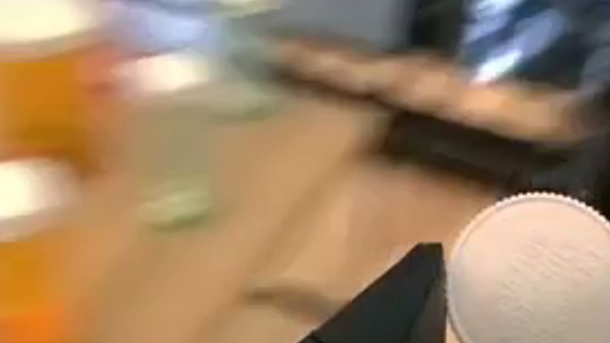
Measure the straight-line distance from point (451, 140) to point (543, 137). Use centimeters. Number only.
=> 9.1
So how far away from us is point (458, 12) in this picture, in centimeters? Number only.
=> 208.2
In this picture, how far from the camera is point (198, 308), in centimeters? Number only.
=> 25.8
From where the camera is, is point (451, 140) the more distant one compared to point (285, 36)? (Y/N)
=> N.
Report the depth difference of point (543, 137) with respect to point (41, 299). Use centimeters. Number only.
=> 40.6
